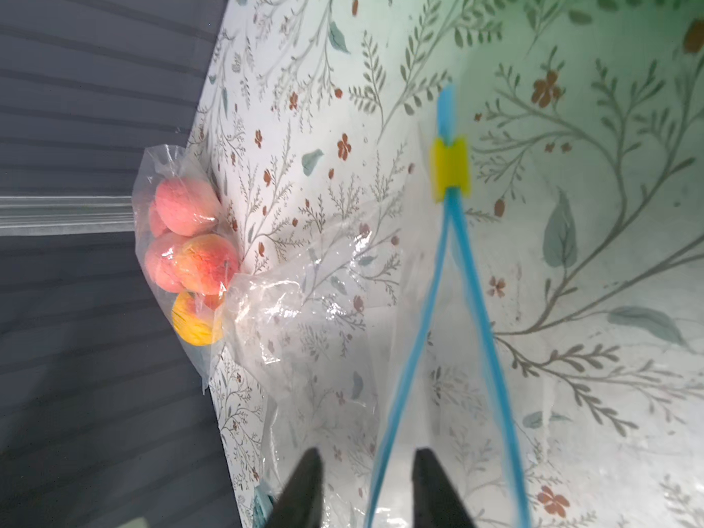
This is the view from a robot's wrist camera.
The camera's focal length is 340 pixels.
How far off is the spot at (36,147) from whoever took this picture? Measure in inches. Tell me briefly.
20.1 inches or so.
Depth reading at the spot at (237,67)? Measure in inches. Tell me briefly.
Maybe 15.2 inches.
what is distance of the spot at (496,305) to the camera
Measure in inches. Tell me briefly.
6.9 inches.
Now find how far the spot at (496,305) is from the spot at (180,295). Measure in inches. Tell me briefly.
approx 15.2 inches
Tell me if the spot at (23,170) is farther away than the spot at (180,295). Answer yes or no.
yes
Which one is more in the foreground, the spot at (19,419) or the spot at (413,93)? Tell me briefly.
Going with the spot at (413,93).
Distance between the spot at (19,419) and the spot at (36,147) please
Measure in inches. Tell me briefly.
They're about 14.2 inches apart.
